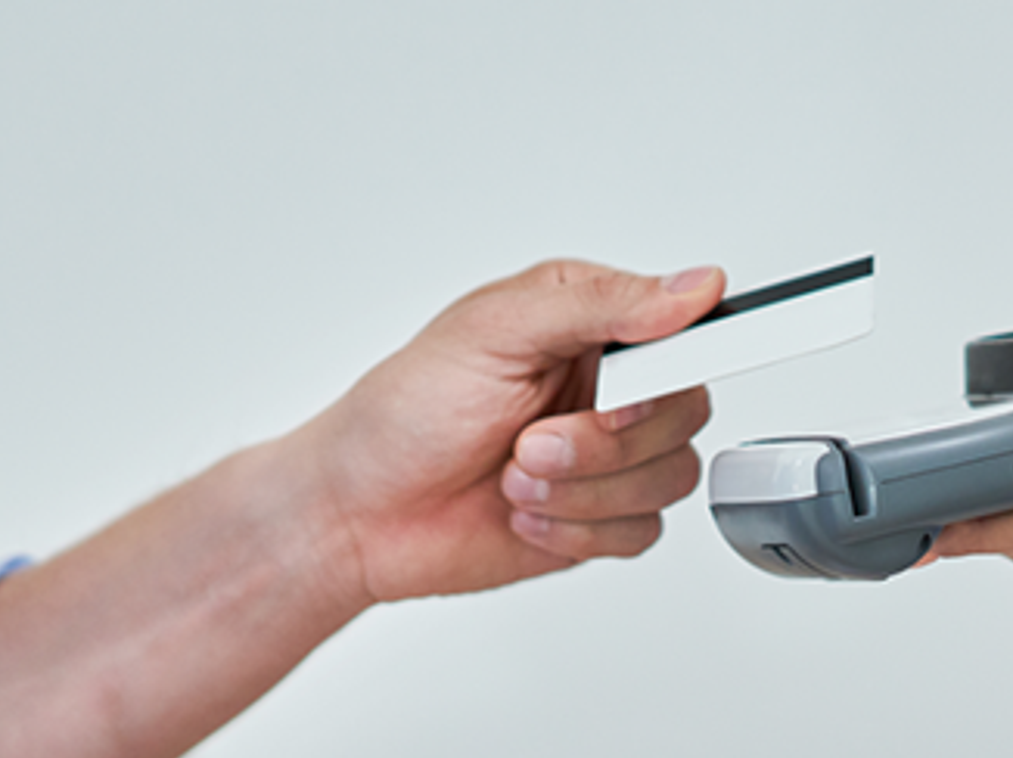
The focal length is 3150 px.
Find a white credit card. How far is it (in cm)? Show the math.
Pixel: (744, 333)
Edges: (598, 389), (871, 287)
Apparent size = √((871 - 598)² + (389 - 287)²) = 291 px
Real size ≈ 8.8 cm
Distance = focal length · real size / apparent size = 3150 · 8.8 / 291 = 95.3 cm
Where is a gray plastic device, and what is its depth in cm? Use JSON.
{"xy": [989, 442], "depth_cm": 90.7}
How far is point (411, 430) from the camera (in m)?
1.101
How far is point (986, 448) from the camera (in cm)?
90.7
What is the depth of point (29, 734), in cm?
110.4
